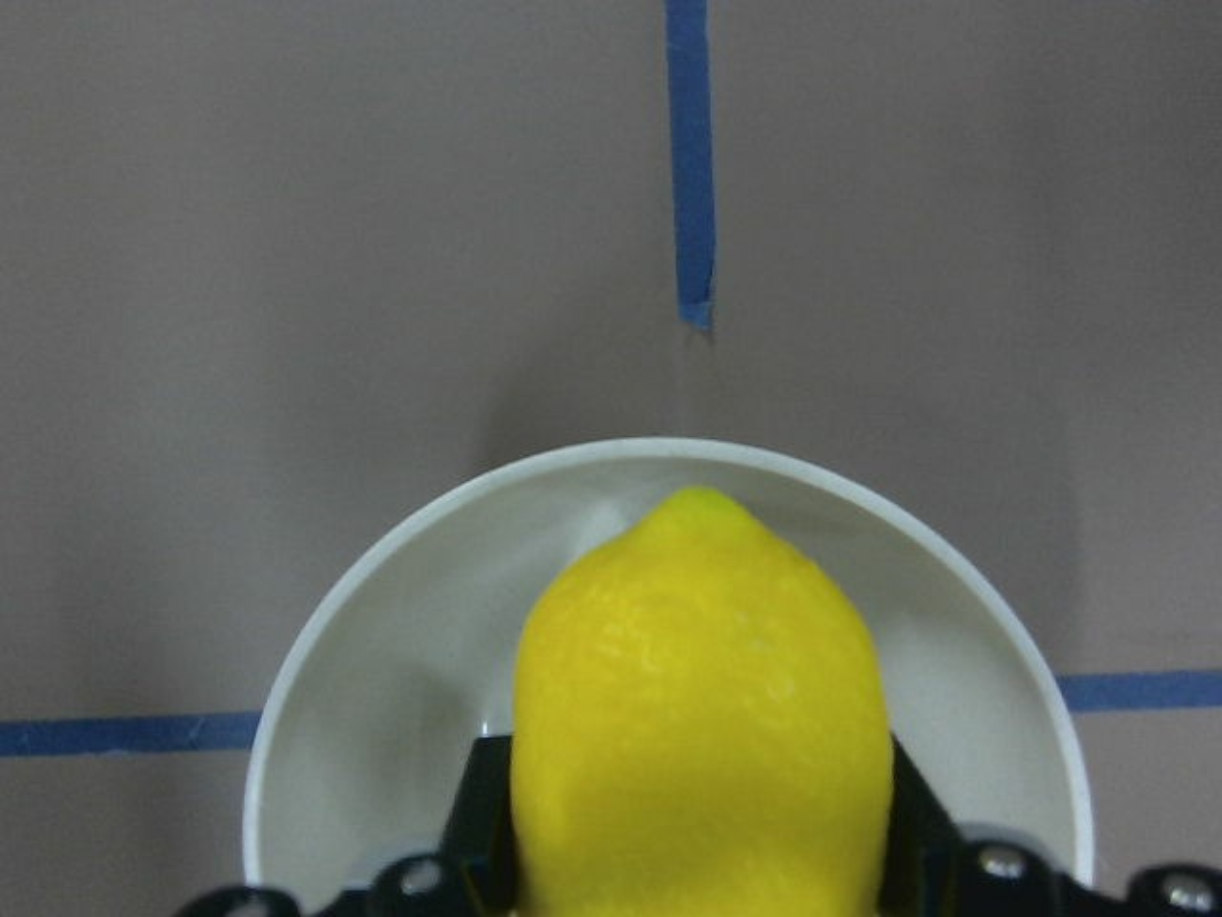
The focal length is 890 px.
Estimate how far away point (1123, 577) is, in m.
0.219
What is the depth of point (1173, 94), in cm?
20.8
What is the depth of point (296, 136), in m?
0.221
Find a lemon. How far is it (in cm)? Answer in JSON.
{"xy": [701, 765], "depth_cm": 11.5}
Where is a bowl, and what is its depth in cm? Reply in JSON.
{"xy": [396, 673], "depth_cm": 19.3}
